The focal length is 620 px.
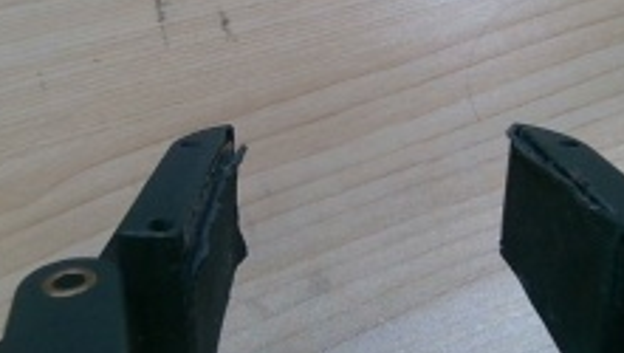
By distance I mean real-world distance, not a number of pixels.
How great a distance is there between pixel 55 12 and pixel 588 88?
18.4 centimetres

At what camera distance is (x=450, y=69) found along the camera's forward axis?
195 mm

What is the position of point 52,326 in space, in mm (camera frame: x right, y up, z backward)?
(-26, -15, -62)

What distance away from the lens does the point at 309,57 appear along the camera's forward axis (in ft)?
0.66

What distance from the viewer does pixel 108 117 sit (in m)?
0.19

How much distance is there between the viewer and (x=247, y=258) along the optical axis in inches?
6.40

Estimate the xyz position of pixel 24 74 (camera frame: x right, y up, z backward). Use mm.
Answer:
(-97, 34, -203)

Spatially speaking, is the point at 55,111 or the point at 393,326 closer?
the point at 393,326

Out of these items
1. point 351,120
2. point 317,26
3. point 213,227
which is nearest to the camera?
point 213,227

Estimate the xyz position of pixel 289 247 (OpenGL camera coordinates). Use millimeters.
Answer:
(-6, -18, -164)

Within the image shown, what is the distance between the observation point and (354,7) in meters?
0.21

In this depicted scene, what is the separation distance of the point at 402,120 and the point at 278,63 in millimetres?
46

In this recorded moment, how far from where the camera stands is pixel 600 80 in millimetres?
189

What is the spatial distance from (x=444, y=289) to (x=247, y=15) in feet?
0.38

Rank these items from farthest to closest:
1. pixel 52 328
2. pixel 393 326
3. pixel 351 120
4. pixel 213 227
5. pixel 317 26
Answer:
pixel 317 26 > pixel 351 120 > pixel 393 326 > pixel 213 227 > pixel 52 328

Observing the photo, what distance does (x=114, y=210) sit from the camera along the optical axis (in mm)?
173

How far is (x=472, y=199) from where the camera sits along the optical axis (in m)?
0.17

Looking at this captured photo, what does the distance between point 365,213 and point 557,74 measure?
79 millimetres

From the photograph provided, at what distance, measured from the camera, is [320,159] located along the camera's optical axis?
7.03 inches

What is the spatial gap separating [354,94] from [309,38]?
0.03 meters

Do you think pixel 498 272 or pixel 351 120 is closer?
pixel 498 272

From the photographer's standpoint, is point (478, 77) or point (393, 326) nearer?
point (393, 326)
